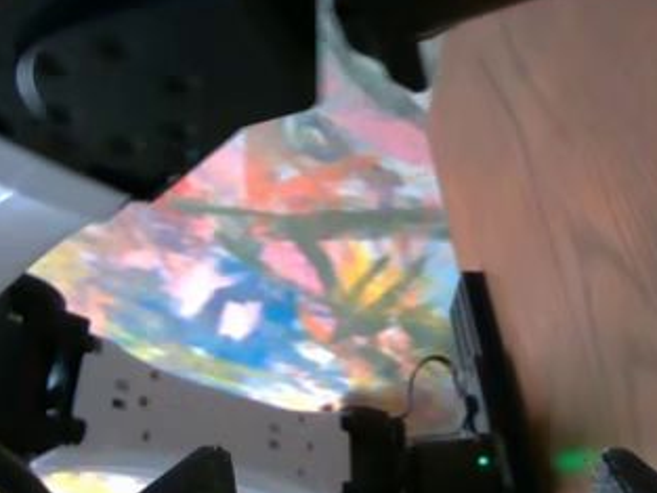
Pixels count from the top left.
> Estimate depth: the spot at pixel (227, 322). In metres, please.
roughly 1.69 m
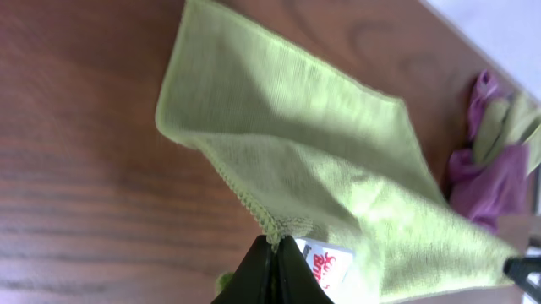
> Estimate depth: the spot at pixel (401, 229). In metres, please.
roughly 0.24 m
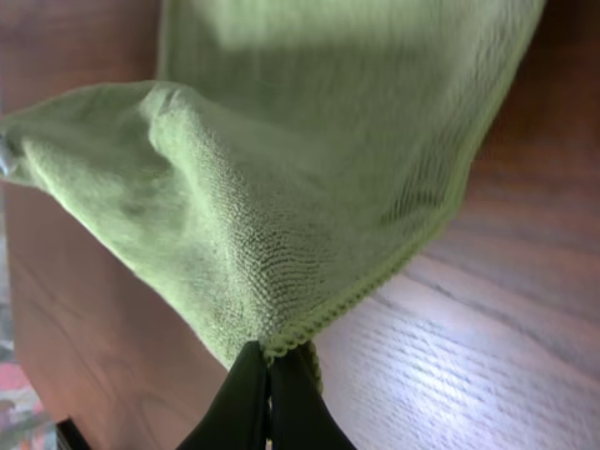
> Estimate depth: the spot at pixel (149, 374). In metres, please.
roughly 0.41 m
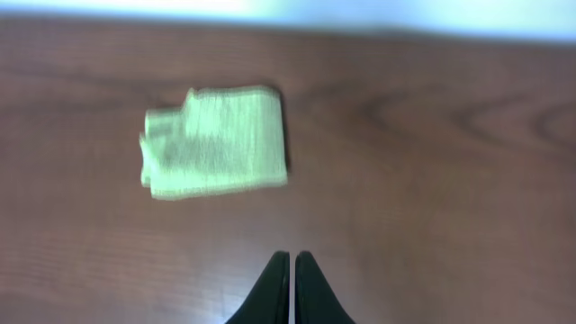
> Estimate depth: the spot at pixel (76, 19). In metres, please.
roughly 0.40 m
